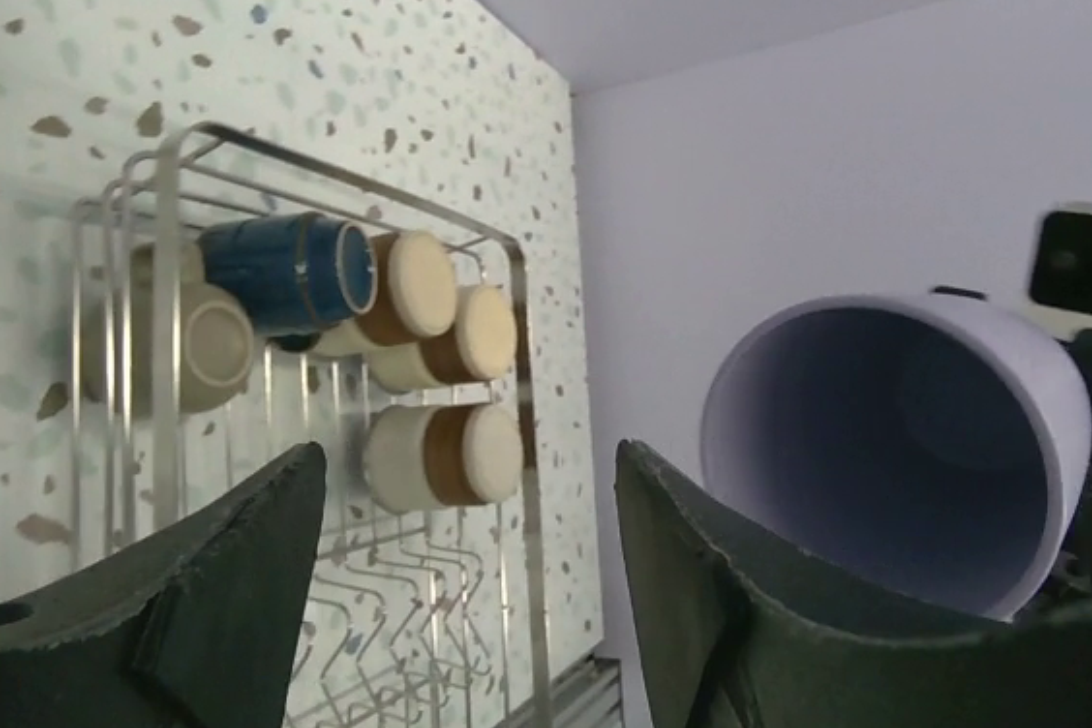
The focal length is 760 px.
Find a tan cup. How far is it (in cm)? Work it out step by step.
Position in the image: (430, 455)
Opposite edges: (364, 458), (521, 458)
Span in the image = 521 − 364 = 157 px
Real span ≈ 10.5 cm
Distance = focal length × real span ÷ span in the image = 760 × 10.5 ÷ 157 = 50.8 cm
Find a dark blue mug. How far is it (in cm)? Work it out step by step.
Position in the image: (301, 272)
Opposite edges: (281, 216), (298, 331)
Span in the image = √((298 − 281)² + (331 − 216)²) = 116 px
Real span ≈ 6.0 cm
Distance = focal length × real span ÷ span in the image = 760 × 6.0 ÷ 116 = 39.3 cm
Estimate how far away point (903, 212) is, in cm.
83.4
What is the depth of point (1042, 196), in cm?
77.0
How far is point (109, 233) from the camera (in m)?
0.39
